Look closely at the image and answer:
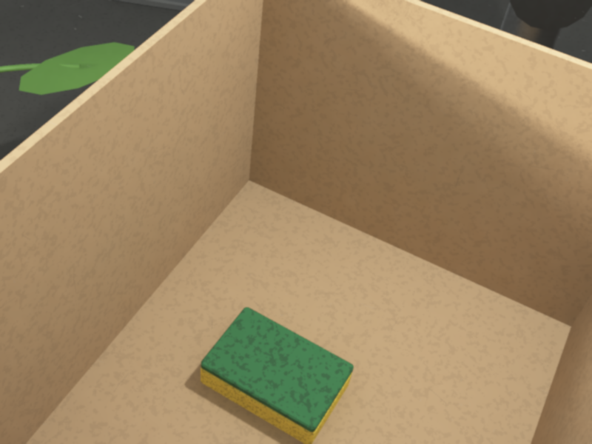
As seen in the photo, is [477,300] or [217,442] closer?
[217,442]

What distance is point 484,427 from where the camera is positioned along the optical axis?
54.2 centimetres

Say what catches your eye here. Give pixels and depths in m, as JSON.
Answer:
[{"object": "sponge", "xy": [276, 374], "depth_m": 0.524}]

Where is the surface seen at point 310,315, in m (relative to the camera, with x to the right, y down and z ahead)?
(0.011, 0.071, 0.590)

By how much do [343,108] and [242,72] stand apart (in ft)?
0.26

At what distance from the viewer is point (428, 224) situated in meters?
0.61

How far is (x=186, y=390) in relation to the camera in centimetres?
53.8

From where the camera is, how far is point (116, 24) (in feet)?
2.68

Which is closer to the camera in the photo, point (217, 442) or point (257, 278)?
point (217, 442)

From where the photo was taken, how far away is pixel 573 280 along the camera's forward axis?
576 millimetres

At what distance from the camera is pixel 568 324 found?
608mm

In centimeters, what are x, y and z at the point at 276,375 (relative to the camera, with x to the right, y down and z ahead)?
(-1.3, 10.3, 52.3)

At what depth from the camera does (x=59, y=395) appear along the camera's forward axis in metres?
0.52

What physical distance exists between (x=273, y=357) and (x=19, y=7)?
0.51 m

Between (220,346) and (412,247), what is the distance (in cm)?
19.0

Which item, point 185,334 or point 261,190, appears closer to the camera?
point 185,334

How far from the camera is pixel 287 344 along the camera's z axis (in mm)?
541

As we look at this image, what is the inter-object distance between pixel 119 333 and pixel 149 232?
0.08 m
